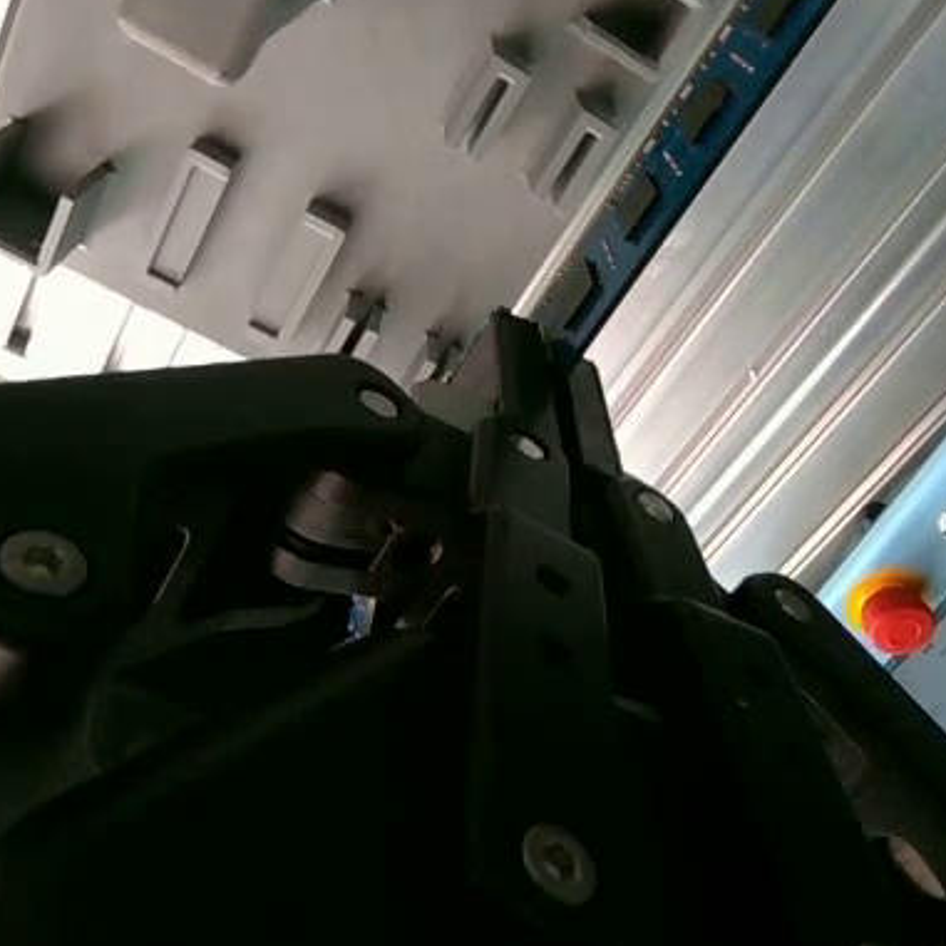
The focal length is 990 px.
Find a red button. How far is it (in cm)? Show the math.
Location: (897, 619)
Edges: (879, 589), (916, 648)
Size in pixels = sqrt((916 - 879)^2 + (648 - 589)^2) = 70 px
Real size ≈ 3.0 cm
Depth = focal length * real size / size in pixels = 990 * 3.0 / 70 = 42.4 cm
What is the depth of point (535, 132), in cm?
36.0
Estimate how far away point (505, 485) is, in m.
0.118
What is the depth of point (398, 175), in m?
0.370
